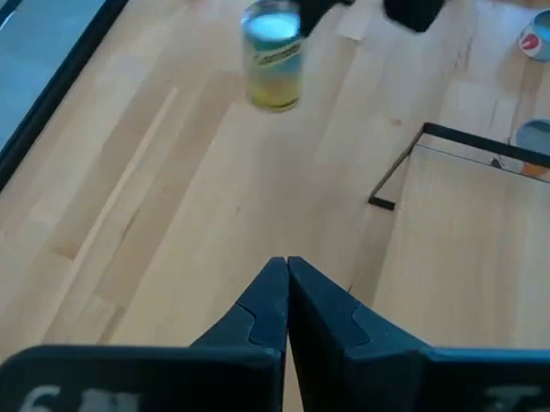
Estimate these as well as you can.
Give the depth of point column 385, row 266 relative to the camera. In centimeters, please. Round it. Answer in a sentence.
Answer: The camera is separated from point column 385, row 266 by 31 cm.
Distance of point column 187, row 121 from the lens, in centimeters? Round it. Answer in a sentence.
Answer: From the viewpoint of this photo, point column 187, row 121 is 53 cm away.
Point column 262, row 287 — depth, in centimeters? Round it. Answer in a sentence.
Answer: In camera coordinates, point column 262, row 287 has a depth of 8 cm.
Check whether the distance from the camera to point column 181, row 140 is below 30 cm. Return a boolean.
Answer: False
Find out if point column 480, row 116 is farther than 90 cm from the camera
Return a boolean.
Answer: False
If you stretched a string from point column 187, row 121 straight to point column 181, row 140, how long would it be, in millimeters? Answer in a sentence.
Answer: Point column 187, row 121 and point column 181, row 140 sit about 30 mm from each other.
